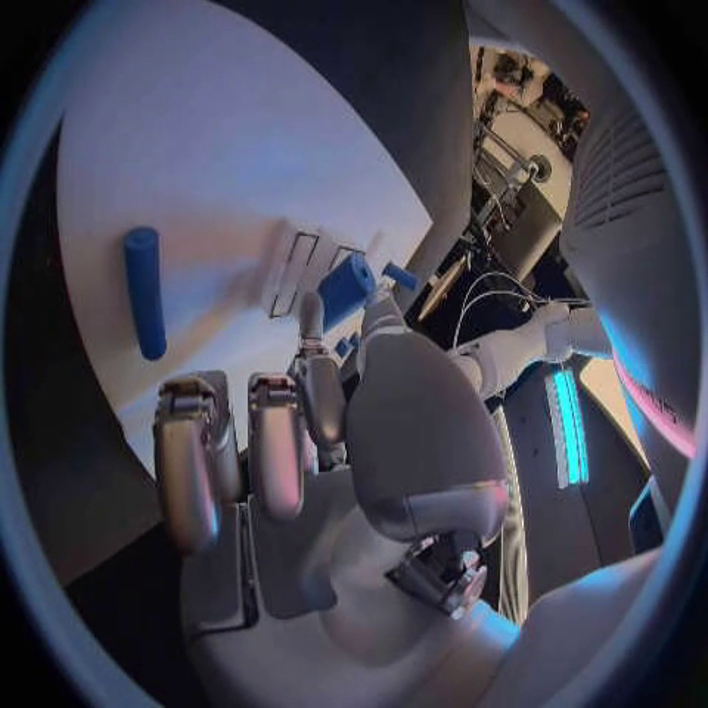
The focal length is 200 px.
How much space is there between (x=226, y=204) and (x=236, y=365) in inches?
4.31

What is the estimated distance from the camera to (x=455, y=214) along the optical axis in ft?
1.220

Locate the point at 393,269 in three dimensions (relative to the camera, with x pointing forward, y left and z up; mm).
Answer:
(246, -55, 86)

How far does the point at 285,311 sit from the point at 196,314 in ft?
0.210

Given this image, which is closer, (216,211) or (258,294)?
(216,211)

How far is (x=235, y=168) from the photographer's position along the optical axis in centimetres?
6.4

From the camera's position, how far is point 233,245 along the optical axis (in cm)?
8.9

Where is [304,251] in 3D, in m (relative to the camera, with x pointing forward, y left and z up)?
(0.117, 0.029, 0.051)

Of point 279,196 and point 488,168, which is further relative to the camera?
point 488,168

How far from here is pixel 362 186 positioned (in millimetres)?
132

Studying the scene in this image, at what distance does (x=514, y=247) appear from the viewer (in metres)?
1.014

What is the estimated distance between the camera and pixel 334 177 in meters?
0.109

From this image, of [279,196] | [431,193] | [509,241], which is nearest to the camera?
[279,196]

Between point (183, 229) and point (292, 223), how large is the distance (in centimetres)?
6.4

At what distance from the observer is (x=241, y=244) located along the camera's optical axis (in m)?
0.092

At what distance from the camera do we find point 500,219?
104.1cm

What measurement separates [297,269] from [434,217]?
27.8cm

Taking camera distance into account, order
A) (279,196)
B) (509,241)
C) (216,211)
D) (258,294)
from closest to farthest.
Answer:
(216,211) → (279,196) → (258,294) → (509,241)

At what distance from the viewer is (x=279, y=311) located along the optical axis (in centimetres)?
13.9

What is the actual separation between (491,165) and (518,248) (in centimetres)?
66.9

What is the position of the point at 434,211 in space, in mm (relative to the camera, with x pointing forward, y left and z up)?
(272, -134, 180)

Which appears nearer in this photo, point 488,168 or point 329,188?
point 329,188

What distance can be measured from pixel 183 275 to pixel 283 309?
74 millimetres
